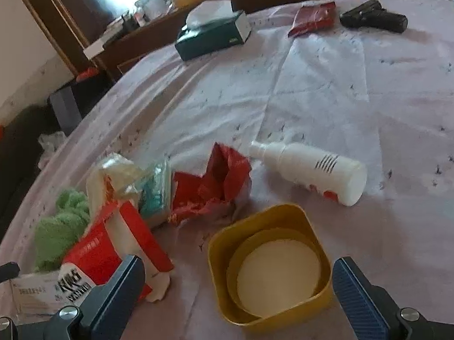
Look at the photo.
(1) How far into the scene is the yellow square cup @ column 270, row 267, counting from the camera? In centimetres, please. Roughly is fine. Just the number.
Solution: 15
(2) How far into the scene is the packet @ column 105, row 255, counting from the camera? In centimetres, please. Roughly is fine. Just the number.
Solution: 16
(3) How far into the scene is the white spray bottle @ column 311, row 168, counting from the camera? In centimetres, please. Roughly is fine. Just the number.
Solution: 16
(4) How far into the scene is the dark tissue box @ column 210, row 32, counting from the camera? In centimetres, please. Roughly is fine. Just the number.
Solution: 45
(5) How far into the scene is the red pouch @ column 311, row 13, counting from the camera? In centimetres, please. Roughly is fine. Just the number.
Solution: 41
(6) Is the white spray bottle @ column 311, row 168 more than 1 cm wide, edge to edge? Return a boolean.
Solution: true
